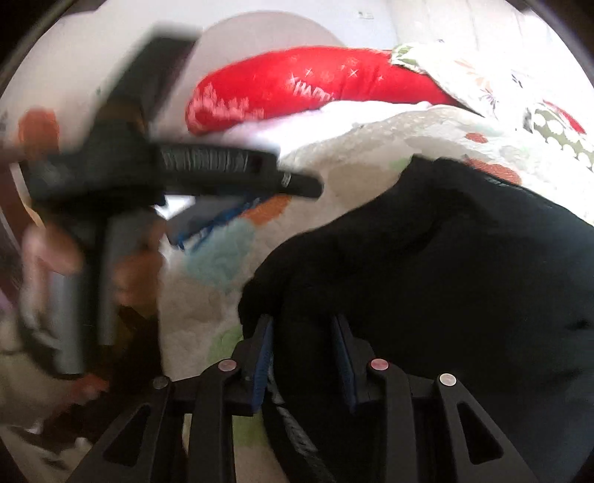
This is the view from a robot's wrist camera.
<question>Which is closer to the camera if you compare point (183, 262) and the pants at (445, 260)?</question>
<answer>The pants at (445, 260).</answer>
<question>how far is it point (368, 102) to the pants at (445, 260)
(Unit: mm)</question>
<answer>About 546 mm.</answer>
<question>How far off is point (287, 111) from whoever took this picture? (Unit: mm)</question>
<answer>About 611 mm.</answer>
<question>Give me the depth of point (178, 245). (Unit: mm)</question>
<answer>About 236 mm.</answer>
